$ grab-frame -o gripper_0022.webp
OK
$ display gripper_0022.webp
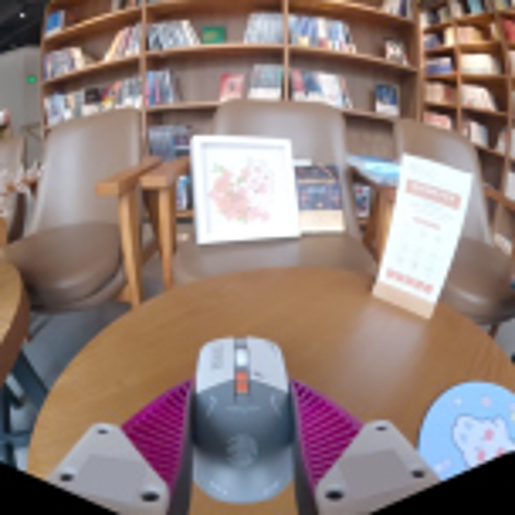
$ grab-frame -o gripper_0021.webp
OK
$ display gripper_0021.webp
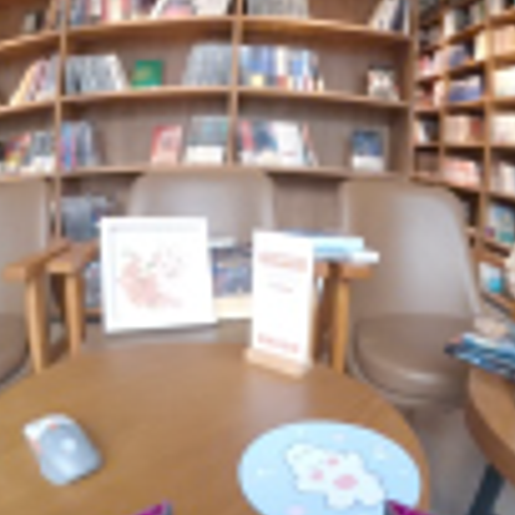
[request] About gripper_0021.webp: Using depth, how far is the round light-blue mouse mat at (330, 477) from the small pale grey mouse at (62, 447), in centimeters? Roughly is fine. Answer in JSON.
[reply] {"value_cm": 29}
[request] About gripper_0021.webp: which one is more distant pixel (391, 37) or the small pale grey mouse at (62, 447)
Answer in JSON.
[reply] {"value": "pixel (391, 37)"}
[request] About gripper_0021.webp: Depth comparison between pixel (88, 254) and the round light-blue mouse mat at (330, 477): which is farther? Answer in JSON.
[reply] {"value": "pixel (88, 254)"}
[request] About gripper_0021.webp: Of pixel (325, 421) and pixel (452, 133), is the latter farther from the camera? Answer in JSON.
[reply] {"value": true}
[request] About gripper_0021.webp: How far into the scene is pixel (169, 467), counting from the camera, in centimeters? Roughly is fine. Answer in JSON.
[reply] {"value_cm": 44}
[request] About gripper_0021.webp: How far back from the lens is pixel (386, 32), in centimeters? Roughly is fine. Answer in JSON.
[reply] {"value_cm": 192}
